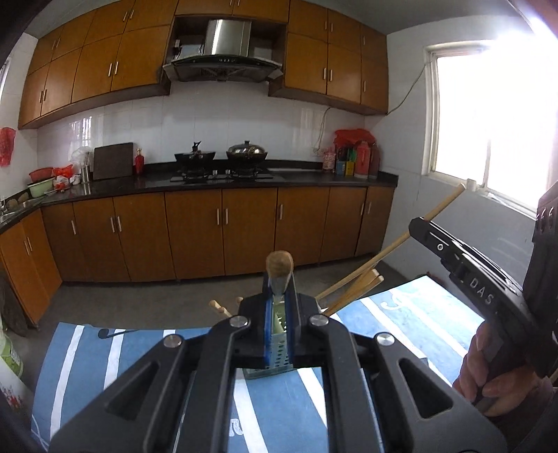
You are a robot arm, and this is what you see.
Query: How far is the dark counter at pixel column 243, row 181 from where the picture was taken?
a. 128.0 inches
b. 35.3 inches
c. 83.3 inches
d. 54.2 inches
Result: d
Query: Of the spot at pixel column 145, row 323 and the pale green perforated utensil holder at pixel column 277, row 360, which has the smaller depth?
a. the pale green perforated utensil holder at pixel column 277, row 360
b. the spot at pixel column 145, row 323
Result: a
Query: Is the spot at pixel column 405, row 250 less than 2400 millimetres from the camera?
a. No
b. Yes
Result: b
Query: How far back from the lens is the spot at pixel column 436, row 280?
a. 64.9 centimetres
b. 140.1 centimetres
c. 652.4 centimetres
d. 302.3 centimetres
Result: b
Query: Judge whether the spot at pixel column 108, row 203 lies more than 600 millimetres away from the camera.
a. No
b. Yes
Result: b
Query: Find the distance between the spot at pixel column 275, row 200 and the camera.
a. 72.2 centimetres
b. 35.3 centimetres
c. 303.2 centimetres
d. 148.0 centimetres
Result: d
